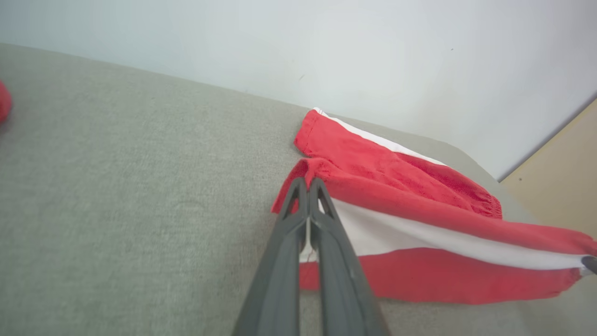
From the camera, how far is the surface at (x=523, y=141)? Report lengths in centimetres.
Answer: 96.0 centimetres
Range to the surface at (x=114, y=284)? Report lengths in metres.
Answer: 0.126 metres
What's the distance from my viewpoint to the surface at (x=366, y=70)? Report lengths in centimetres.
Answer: 57.9 centimetres
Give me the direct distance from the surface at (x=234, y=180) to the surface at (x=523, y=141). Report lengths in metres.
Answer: 1.314 metres
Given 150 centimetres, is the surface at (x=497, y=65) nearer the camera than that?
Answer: Yes
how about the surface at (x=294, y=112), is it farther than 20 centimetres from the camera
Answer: Yes
